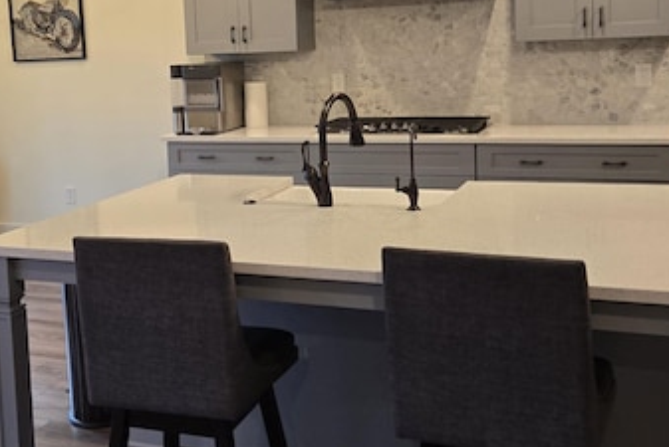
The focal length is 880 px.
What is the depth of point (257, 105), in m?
5.324
